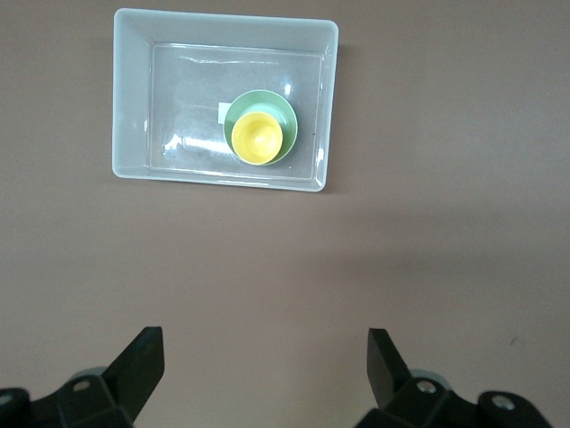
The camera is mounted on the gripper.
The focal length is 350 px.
Input: Distance of the spot at pixel (463, 288) from the lens?
Output: about 62.7 cm
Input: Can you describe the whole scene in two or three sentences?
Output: A clear plastic container sits on a plain beige-brown surface, with a small yellow cup and a larger green bowl nested together inside it. Two black gripper fingers reach in from the bottom corners of the view. The rest of the surface is mostly empty.
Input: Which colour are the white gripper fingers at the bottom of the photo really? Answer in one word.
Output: Black
Input: The spot at pixel (468, 290) or the cup near (258, 139), farther from camera?
Output: the spot at pixel (468, 290)
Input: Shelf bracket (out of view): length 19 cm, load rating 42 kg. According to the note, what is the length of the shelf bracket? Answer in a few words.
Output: 19 cm
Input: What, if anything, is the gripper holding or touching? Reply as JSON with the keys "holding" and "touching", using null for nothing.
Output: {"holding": null, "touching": null}
